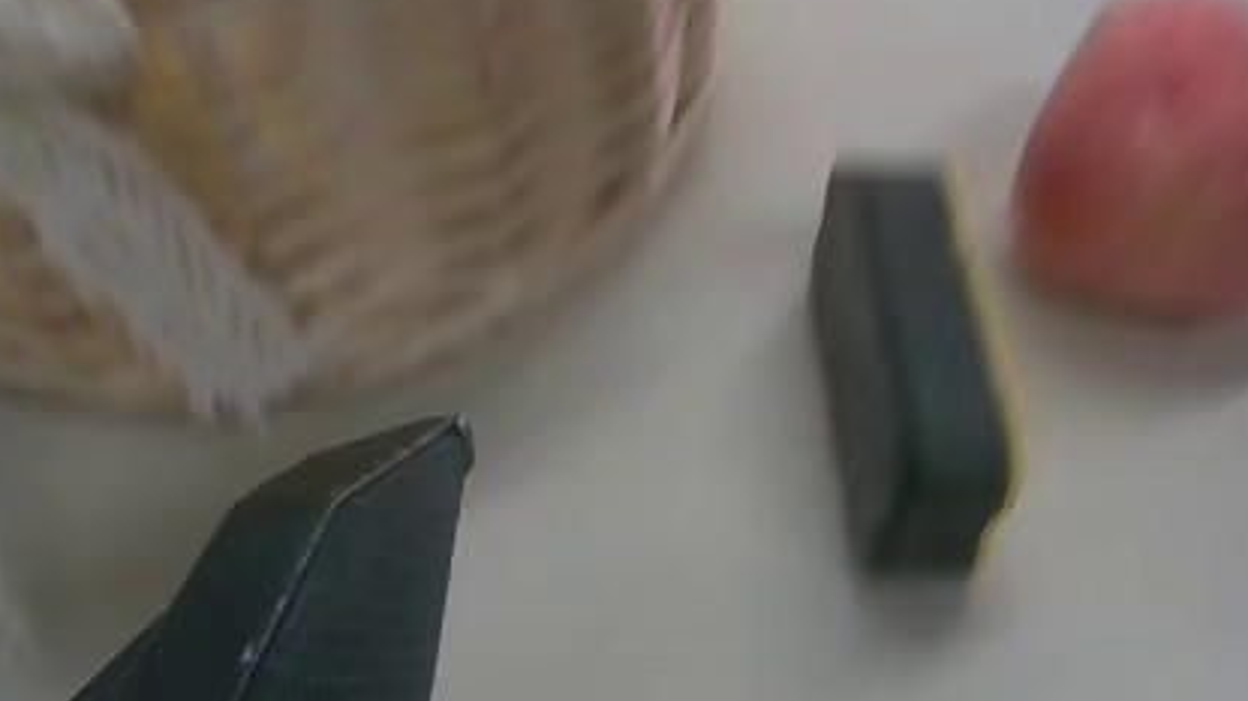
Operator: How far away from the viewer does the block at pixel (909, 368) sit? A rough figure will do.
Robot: 19 centimeters
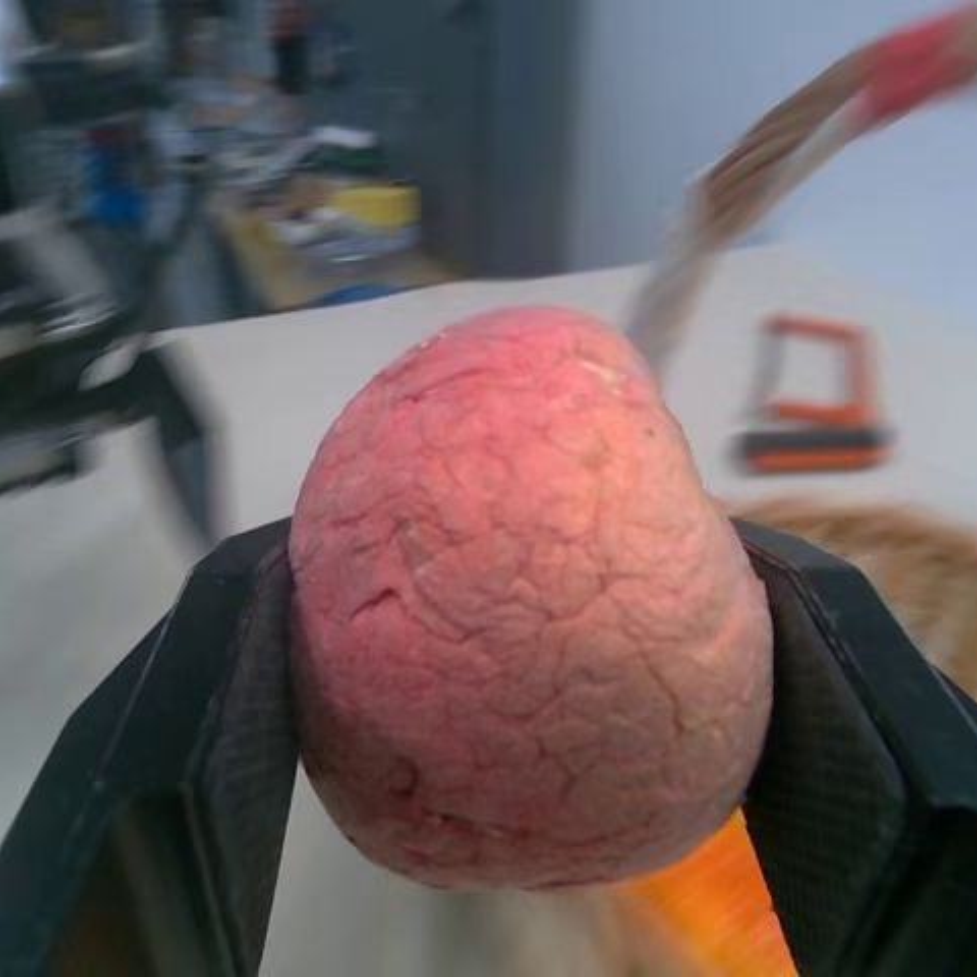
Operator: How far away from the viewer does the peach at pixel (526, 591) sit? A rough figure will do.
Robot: 7 centimeters
